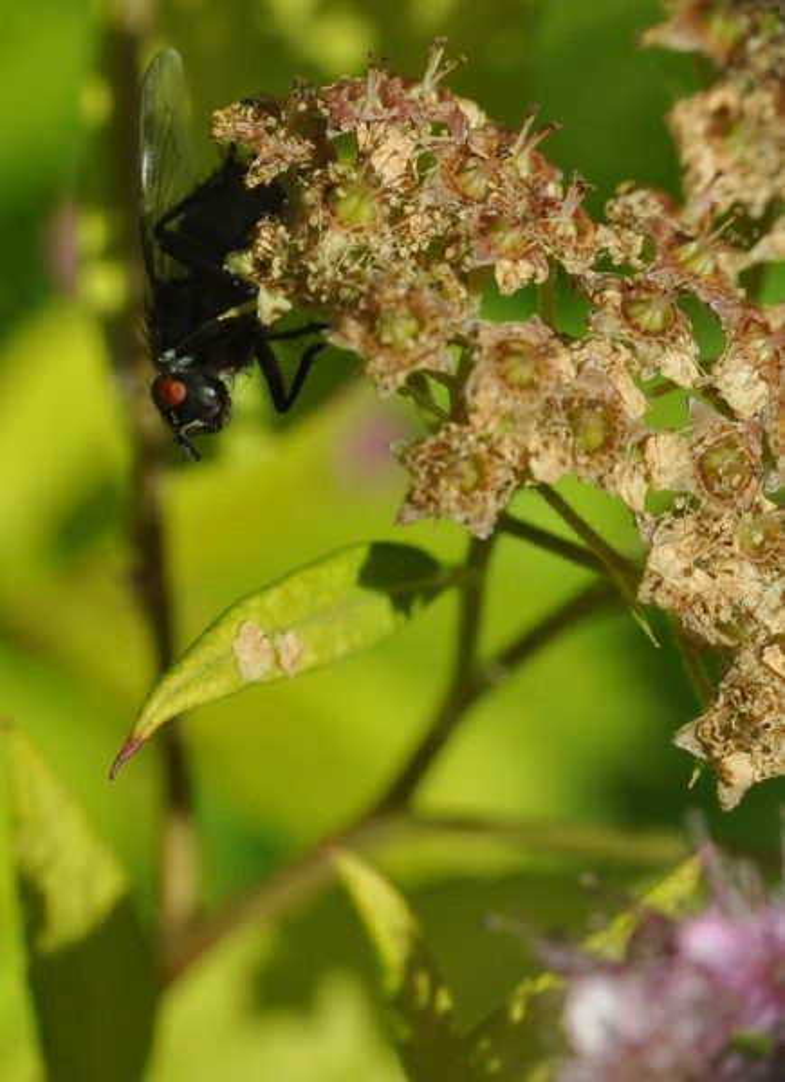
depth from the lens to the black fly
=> about 2.9 inches
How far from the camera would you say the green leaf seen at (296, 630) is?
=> about 2.6 inches
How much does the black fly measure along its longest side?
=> about 0.4 inches
